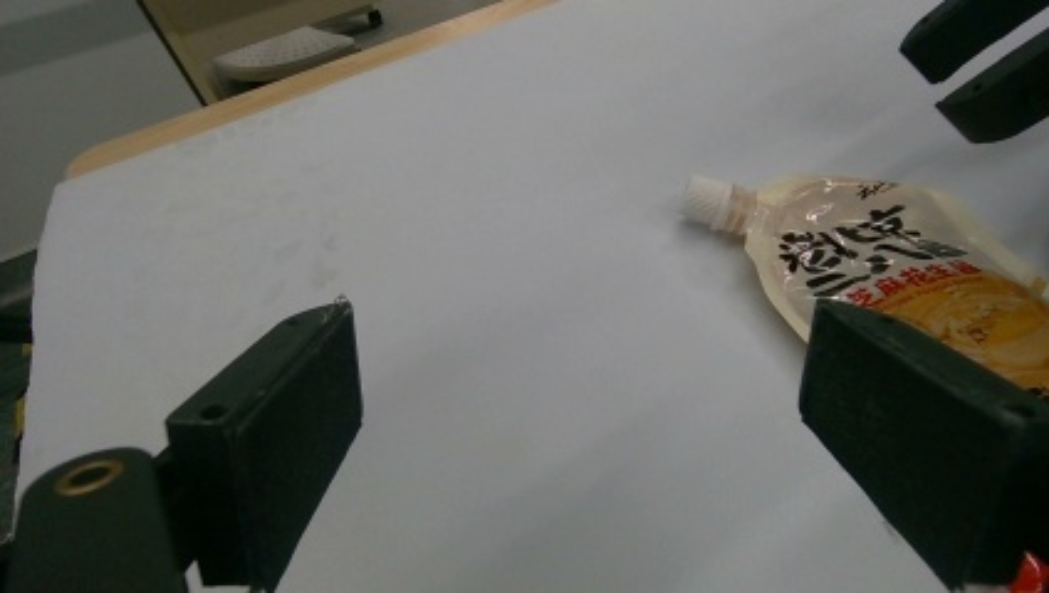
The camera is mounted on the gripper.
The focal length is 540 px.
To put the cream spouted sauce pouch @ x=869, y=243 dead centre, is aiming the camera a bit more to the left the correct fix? no
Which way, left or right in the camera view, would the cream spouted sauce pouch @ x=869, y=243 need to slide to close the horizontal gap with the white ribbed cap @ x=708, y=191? left
